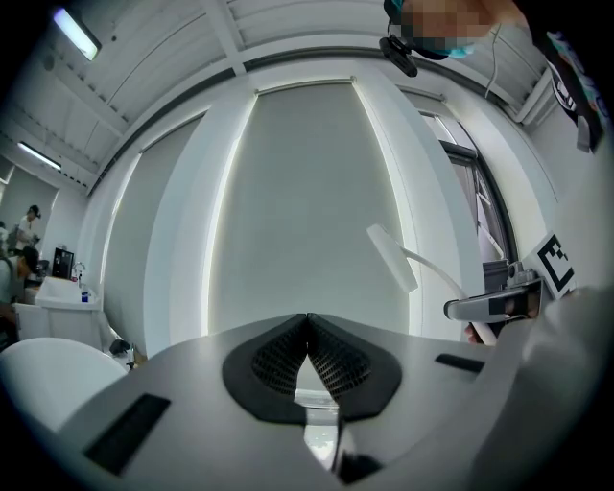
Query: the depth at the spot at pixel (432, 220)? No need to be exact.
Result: 391 millimeters
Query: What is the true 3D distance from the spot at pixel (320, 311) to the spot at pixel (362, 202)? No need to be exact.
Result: 473 millimeters
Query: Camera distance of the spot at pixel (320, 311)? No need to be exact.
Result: 506 millimeters
